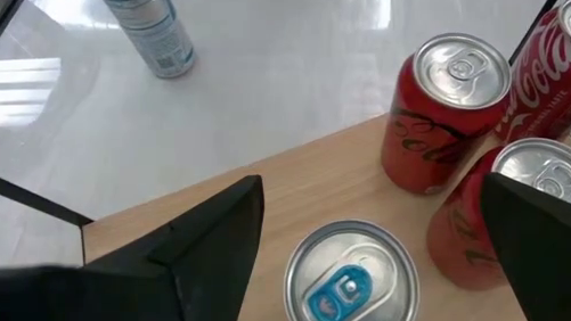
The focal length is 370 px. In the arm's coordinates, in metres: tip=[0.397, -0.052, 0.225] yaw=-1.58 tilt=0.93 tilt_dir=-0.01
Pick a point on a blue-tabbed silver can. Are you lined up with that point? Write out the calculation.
Blue-tabbed silver can: pixel (351, 280)
Where the gripper would land if lowered straight down: (362, 243)
Gap right in the image ~ -0.004 m
Gap up in the image ~ -0.014 m
Image right, in the arm's axes = (cos(yaw), sin(yaw)) = (cos(-1.58), sin(-1.58)) = (-0.009, -1.000)
Image up, in the arm's axes = (-sin(yaw), cos(yaw)) = (1.000, -0.009)
Move = gap right * image right + gap up * image up = -0.004 * (-0.009, -1.000) + (-0.014) * (1.000, -0.009) = (-0.014, 0.004) m
New position = tip + move = (0.397, -0.052) + (-0.014, 0.004) = (0.383, -0.048) m
Distance to move = sqrt((-0.014)**2 + 0.004**2) = 0.015 m
Lined up (within 0.02 m)? 0.015 < 0.02, so yes
